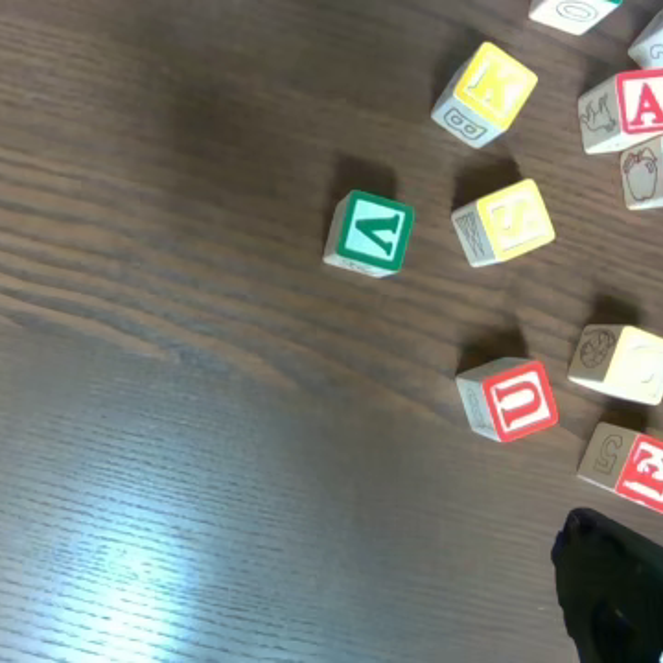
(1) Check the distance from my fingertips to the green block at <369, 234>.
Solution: 19.1 centimeters
